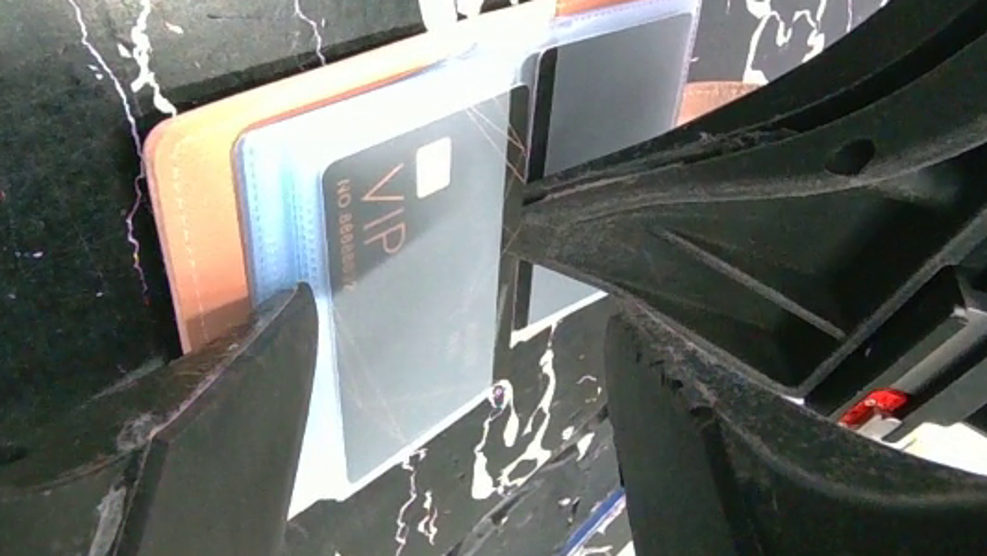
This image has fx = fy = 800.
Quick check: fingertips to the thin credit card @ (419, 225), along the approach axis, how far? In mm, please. about 22 mm
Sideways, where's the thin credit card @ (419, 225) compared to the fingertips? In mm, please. left: 7 mm
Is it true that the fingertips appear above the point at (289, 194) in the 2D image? no
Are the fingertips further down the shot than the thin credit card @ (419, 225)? yes
